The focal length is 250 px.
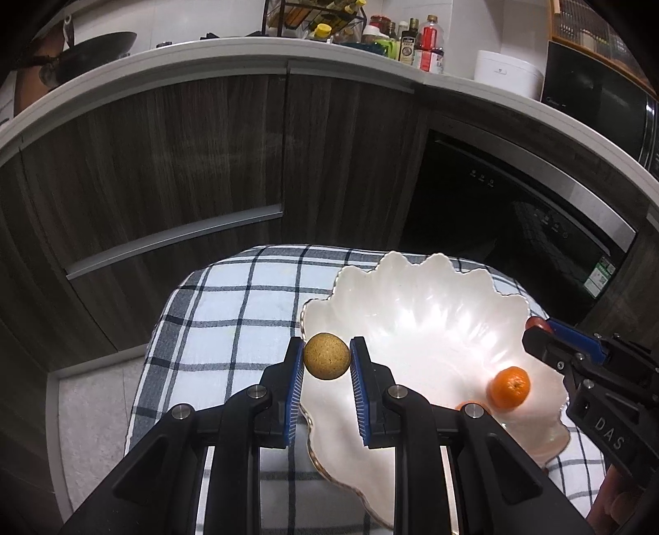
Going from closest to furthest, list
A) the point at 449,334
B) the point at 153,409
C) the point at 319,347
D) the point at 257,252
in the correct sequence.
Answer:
the point at 319,347, the point at 153,409, the point at 449,334, the point at 257,252

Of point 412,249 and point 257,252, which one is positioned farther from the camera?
point 412,249

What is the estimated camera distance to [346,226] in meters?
0.73

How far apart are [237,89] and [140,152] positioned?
0.22m

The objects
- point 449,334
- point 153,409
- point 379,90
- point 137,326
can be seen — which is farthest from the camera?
point 137,326

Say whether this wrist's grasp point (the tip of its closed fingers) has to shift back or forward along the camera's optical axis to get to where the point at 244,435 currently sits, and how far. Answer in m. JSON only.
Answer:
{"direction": "back", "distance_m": 0.075}

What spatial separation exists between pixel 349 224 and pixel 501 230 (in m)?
0.43

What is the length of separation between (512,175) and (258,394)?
2.007 feet

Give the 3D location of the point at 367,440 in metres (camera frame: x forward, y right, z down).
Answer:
(0.063, 0.012, 0.047)

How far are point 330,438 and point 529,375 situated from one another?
22.8cm

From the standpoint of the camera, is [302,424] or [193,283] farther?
[193,283]

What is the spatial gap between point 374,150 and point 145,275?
2.156ft

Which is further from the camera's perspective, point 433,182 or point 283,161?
point 433,182

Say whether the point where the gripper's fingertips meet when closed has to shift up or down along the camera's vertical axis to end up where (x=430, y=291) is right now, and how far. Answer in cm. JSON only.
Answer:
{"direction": "up", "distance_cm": 2.2}

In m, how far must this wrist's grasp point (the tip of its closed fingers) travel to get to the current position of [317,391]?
0.07

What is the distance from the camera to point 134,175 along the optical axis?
352 millimetres

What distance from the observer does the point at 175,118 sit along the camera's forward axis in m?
0.33

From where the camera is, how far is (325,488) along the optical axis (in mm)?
151

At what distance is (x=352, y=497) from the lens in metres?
0.15

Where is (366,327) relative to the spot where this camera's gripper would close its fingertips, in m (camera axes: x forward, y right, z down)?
(0.125, 0.041, 0.014)

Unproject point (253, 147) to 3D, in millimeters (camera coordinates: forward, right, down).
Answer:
(452, -148, -272)

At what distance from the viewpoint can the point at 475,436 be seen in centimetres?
5.1

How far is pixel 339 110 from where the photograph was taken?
1.560ft

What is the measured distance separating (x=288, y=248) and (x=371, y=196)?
43.0 centimetres

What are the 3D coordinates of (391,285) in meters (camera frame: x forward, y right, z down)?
(0.270, 0.071, 0.006)

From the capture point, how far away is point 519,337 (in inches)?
9.01

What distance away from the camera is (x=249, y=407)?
6.8 centimetres
